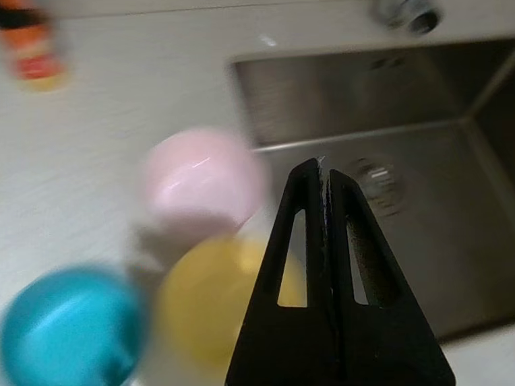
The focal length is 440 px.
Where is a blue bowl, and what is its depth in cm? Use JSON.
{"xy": [73, 331], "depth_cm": 37.2}
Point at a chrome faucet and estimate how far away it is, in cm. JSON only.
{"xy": [406, 8], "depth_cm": 57.6}
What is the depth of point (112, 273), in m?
0.40
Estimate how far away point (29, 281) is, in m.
0.39
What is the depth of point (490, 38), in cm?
67.8
